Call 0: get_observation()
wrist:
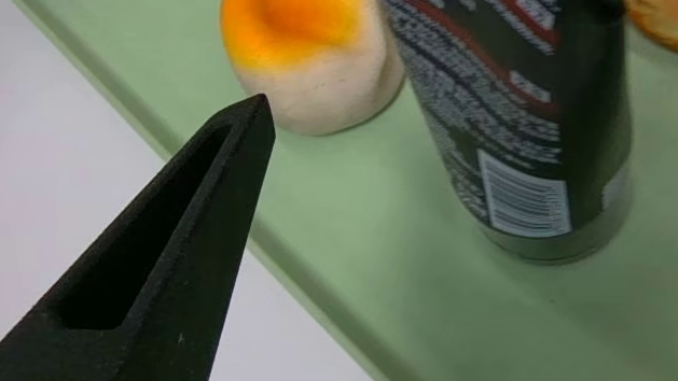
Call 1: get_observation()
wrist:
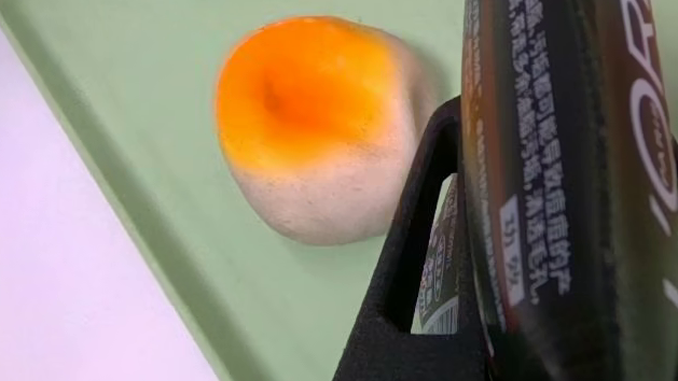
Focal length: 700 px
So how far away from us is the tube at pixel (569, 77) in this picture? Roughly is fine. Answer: Close to 62 mm.
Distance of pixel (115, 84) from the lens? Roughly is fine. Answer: Around 274 mm.
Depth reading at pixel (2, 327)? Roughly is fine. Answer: Roughly 247 mm from the viewpoint.
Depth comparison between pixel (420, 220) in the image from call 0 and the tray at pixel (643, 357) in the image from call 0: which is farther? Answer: The more distant is pixel (420, 220) in the image from call 0.
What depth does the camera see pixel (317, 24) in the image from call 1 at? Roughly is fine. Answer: Approximately 191 mm.
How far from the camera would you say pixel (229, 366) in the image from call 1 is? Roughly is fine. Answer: About 197 mm from the camera.
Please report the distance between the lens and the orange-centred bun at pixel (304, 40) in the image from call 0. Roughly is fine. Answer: It's 226 mm away.
